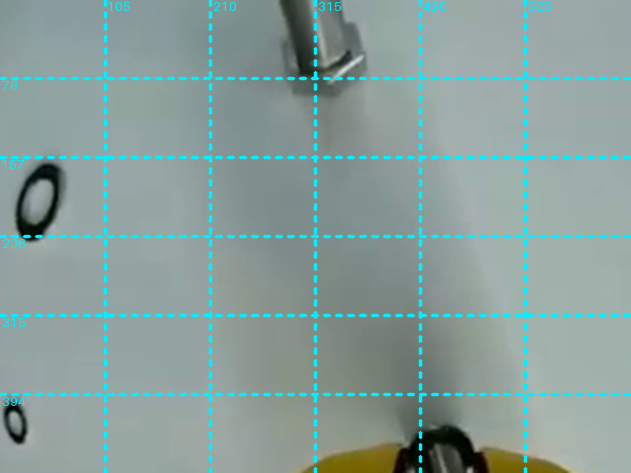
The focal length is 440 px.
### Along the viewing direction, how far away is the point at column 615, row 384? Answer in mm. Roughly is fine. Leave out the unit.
116

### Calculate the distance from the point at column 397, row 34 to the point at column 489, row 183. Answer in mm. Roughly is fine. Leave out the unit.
74

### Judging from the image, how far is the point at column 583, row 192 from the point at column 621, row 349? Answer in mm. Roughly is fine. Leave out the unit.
58

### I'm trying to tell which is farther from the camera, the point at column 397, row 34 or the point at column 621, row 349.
point at column 397, row 34

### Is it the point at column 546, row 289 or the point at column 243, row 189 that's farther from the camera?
point at column 243, row 189

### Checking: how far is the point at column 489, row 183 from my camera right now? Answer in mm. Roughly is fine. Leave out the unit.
142

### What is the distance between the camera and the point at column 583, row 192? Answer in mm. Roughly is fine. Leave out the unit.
134

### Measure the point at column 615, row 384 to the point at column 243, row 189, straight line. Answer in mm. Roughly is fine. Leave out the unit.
147

